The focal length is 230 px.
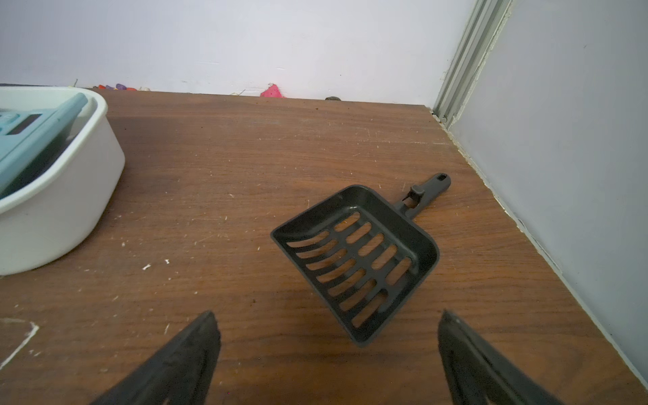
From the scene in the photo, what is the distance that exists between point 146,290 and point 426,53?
0.474 m

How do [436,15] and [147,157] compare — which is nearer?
[147,157]

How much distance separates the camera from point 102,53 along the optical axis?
0.354m

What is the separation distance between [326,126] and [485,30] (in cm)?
28.9

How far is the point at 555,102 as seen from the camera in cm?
28.2

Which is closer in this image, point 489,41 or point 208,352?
point 208,352

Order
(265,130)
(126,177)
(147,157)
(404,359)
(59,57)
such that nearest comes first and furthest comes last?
(404,359), (126,177), (147,157), (265,130), (59,57)

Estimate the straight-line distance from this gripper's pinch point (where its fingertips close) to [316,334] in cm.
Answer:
8.0

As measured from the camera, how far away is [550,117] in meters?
0.287

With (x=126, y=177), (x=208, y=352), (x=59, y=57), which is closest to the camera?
(x=208, y=352)

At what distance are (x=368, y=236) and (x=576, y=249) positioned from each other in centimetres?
25.0

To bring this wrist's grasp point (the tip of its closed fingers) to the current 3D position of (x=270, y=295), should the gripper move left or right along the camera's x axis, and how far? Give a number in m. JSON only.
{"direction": "left", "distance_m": 0.043}

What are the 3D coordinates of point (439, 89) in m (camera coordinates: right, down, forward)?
(0.215, -0.189, 0.430)

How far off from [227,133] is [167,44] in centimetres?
18.4

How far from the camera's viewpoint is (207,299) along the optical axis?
0.171m

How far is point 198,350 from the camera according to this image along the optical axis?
0.085m

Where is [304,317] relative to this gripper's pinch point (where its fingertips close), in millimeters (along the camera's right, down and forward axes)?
(-16, 33, 74)

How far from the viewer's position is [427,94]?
0.435 meters

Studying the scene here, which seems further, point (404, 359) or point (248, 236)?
point (248, 236)

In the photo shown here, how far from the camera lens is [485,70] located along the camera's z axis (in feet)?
1.248

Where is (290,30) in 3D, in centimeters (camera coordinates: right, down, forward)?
(-5.5, -24.1, 35.2)

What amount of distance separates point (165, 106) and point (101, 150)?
18.1 cm

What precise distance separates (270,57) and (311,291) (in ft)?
1.147

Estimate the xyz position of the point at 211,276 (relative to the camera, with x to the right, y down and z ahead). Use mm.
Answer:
(-92, 60, 183)

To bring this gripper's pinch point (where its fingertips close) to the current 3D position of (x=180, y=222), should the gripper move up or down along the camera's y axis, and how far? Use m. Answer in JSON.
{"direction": "up", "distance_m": 0.028}

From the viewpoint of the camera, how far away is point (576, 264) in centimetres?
26.1

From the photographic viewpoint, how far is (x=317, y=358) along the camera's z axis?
0.154 meters
